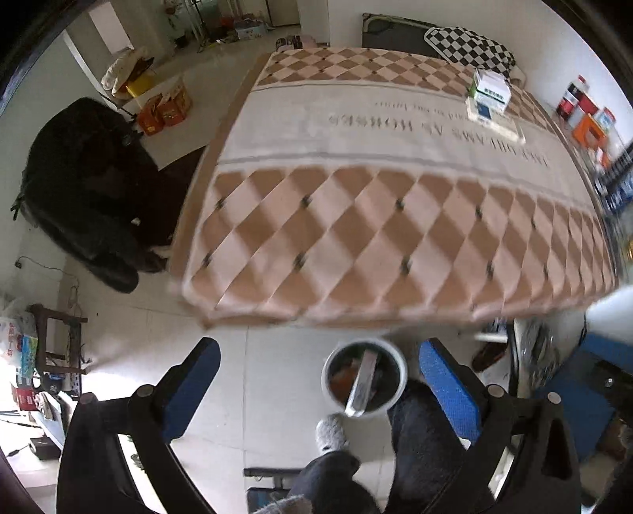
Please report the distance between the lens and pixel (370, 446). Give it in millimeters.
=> ~772 millimeters.
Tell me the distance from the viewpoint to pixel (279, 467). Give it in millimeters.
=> ~766 millimeters.
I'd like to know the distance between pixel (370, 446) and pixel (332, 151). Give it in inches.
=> ~40.3 inches.
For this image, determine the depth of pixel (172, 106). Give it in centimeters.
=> ~131.1 centimeters.
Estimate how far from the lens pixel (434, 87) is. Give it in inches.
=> ~14.7 inches.
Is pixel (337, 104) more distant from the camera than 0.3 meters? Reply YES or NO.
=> YES.
